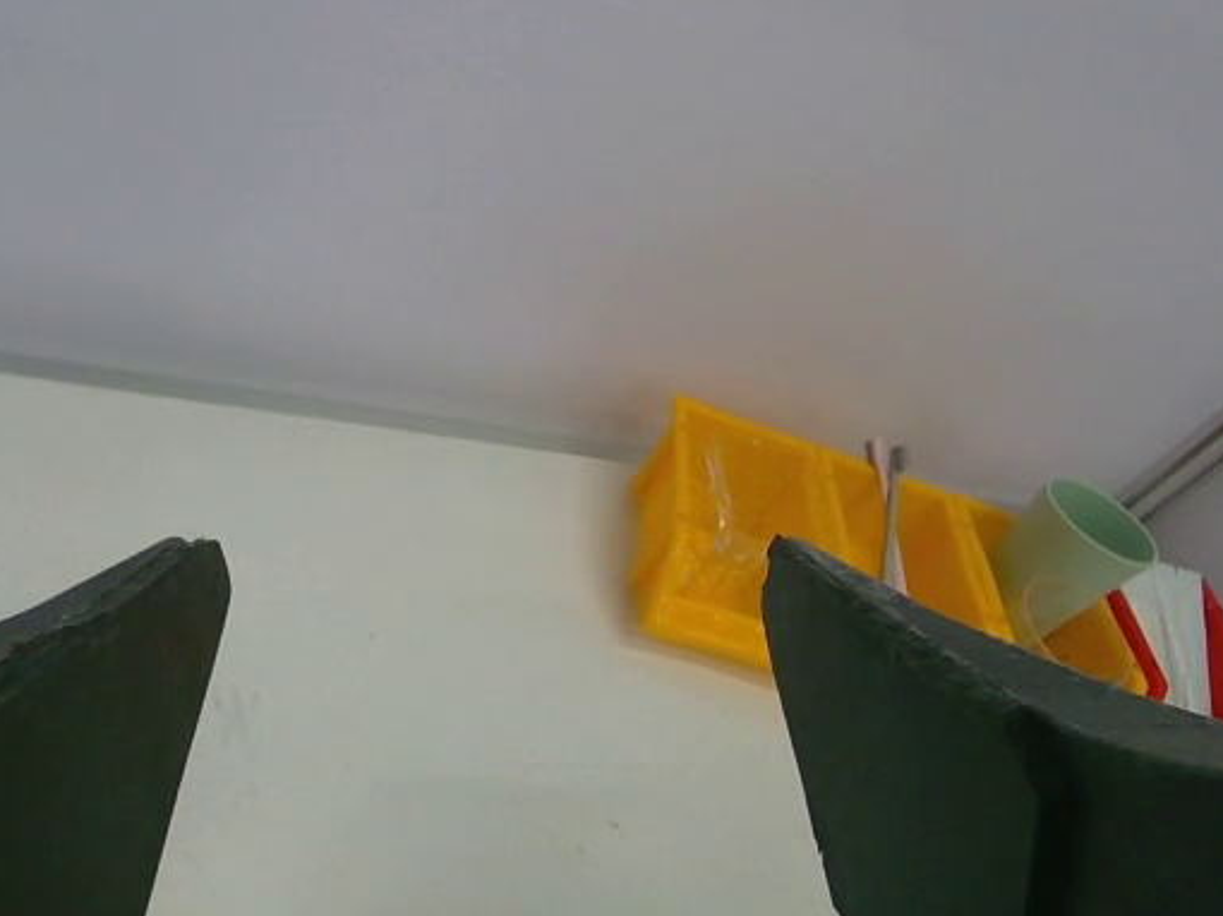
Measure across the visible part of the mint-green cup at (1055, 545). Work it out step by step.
Actual size ≈ 7.9 cm
Edges: (1029, 507), (1094, 602)
Apparent size = √((1094 - 1029)² + (602 - 507)²) = 115 px
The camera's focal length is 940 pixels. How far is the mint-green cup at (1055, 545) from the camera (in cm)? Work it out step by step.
Depth = focal length · actual size / apparent size = 940 · 7.9 / 115 = 64.6 cm
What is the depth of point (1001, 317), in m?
0.728
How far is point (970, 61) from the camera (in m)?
0.564
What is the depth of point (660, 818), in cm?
54.0
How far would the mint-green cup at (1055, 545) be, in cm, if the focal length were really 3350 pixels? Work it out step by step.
Depth = focal length · actual size / apparent size = 3350 · 7.9 / 115 = 230.1 cm
